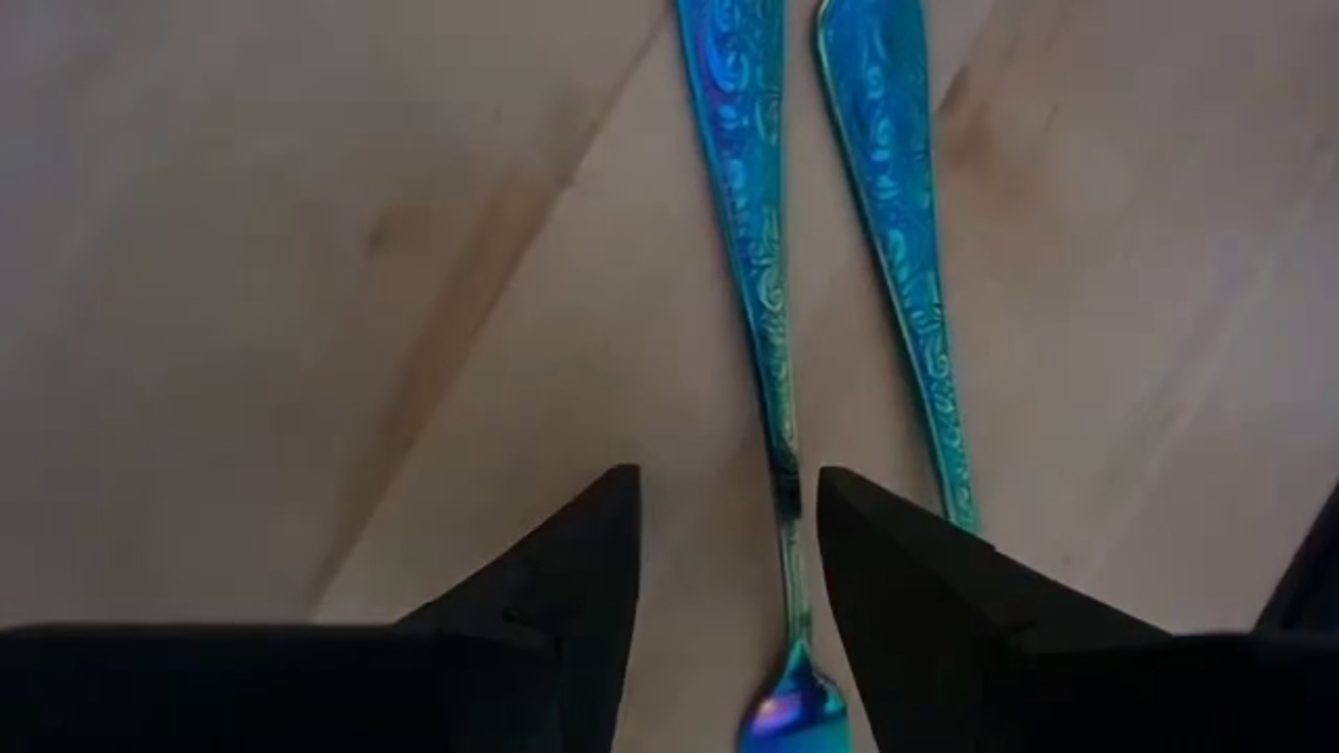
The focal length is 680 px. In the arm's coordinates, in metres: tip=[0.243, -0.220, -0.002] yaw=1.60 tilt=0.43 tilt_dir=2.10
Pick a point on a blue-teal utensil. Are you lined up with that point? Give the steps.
Blue-teal utensil: at (754, 231)
Spot straight below the gripper: (718, 489)
Error right in the picture ≈ 0.003 m
Error up in the picture ≈ 0.043 m
Picture right, in the arm's axes = (cos(yaw), sin(yaw)) = (cos(1.60), sin(1.60)) = (-0.029, 1.000)
Picture up, in the arm's axes = (-sin(yaw), cos(yaw)) = (-1.000, -0.029)
Move = error right · picture right + error up · picture up = 0.003 · (-0.029, 1.000) + 0.043 · (-1.000, -0.029) = (-0.043, 0.002) m
Target = tip + move = (0.243, -0.220) + (-0.043, 0.002) = (0.200, -0.218) m
Length of the move = √((-0.043)² + 0.002²) = 0.043 m
Lined up (within 0.02 m)? 0.043 ≥ 0.02, so no
